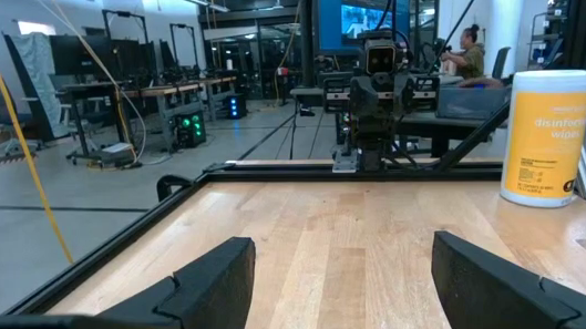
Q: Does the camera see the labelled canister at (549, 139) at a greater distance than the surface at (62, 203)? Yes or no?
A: no
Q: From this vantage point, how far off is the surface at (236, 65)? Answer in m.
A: roughly 5.91 meters
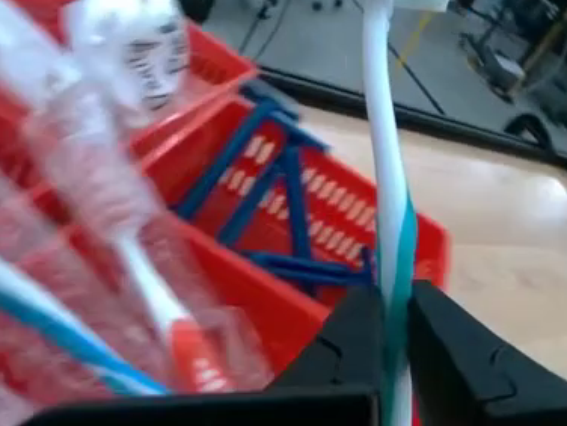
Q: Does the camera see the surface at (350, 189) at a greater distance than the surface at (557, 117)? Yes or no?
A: no
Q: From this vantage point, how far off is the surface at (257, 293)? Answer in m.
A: roughly 0.20 meters
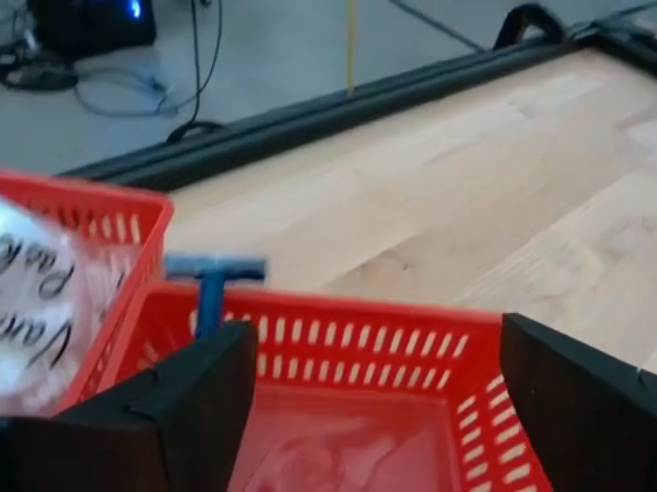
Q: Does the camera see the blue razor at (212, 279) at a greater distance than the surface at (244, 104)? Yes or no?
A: no
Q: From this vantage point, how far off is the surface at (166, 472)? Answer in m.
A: roughly 0.06 meters
